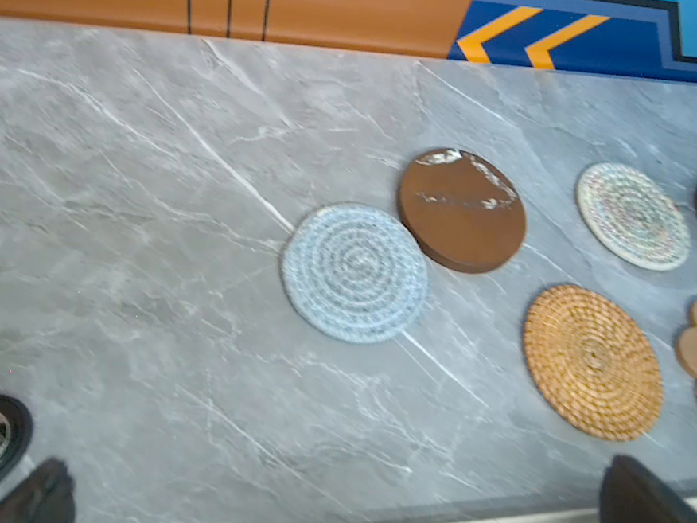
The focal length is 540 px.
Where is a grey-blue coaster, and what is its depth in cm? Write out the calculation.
Location: (355, 267)
Endpoints: (303, 221), (407, 325)
Apparent span = √((407 − 303)² + (325 − 221)²) = 147 px
Physical span ≈ 10.5 cm
Distance = focal length × physical span / apparent span = 540 × 10.5 / 147 = 38.6 cm
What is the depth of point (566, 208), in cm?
48.1
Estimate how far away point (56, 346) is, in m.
0.33
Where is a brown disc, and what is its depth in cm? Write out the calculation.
Location: (461, 204)
Endpoints: (411, 161), (508, 258)
Apparent span = √((508 − 411)² + (258 − 161)²) = 137 px
Physical span ≈ 10.7 cm
Distance = focal length × physical span / apparent span = 540 × 10.7 / 137 = 42.2 cm
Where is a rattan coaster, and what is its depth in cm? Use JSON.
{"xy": [593, 367], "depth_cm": 38.7}
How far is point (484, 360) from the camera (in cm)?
37.8
